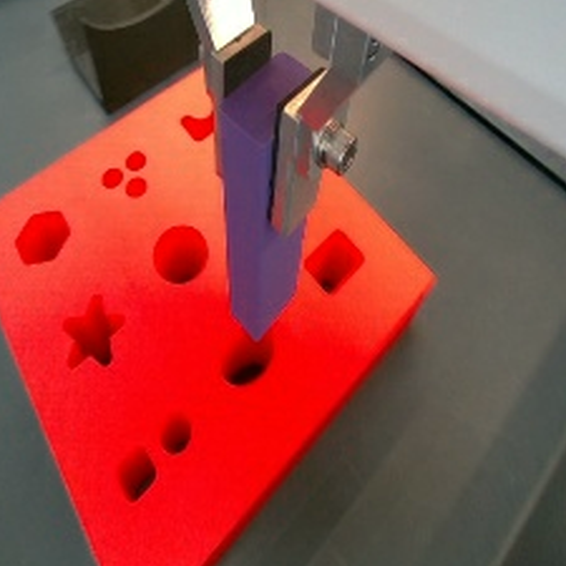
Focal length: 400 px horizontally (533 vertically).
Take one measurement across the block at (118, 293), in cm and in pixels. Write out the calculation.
Actual size ≈ 23.9 cm
Edge pixels: (3, 199), (307, 447)
Size in pixels = √((307 - 3)² + (447 - 199)²) = 392 px
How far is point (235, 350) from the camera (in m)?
0.249
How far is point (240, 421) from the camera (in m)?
0.213
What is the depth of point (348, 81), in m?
0.100
